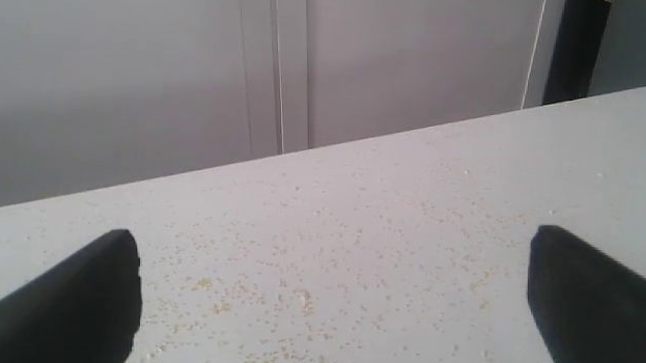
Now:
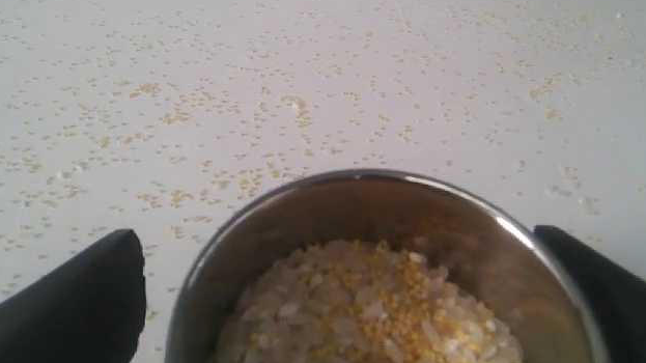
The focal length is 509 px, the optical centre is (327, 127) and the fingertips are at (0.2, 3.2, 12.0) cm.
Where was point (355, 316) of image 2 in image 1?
out of view
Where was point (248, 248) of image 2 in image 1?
out of view
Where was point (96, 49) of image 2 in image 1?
[169, 248]
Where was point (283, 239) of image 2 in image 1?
out of view
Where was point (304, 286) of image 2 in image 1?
out of view
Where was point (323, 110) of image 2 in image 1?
[321, 301]
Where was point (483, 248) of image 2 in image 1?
out of view
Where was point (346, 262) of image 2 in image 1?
out of view
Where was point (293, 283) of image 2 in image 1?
out of view
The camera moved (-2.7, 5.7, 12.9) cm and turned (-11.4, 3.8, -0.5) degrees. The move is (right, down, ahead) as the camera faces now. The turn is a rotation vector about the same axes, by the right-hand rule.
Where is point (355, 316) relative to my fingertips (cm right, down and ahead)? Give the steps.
In image 1: out of view, so can't triangulate
Depth by eye ≈ 9.9 cm
Right of the camera = (x - centre x) · depth / focal length = (355 - 327) · 9.9 / 509 = 0.5 cm
Down from the camera = (y - centre y) · depth / focal length = (316 - 127) · 9.9 / 509 = 3.7 cm
Offset = (right, down, depth) - fingertips = (0.5, 3.7, 9.9) - (0.2, 3.2, 12.0) = (0.3, 0.5, -2.1) cm
If I closed now, would that point be between the fingertips? yes
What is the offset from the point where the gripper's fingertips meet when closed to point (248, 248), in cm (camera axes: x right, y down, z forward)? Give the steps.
In image 1: out of view, so can't triangulate
Depth by eye ≈ 10.1 cm
Right of the camera = (x - centre x) · depth / focal length = (248 - 327) · 10.1 / 509 = -1.6 cm
Down from the camera = (y - centre y) · depth / focal length = (248 - 127) · 10.1 / 509 = 2.4 cm
Offset = (right, down, depth) - fingertips = (-1.6, 2.4, 10.1) - (0.2, 3.2, 12.0) = (-1.8, -0.8, -1.9) cm
If I closed now, would that point be between the fingertips? maybe
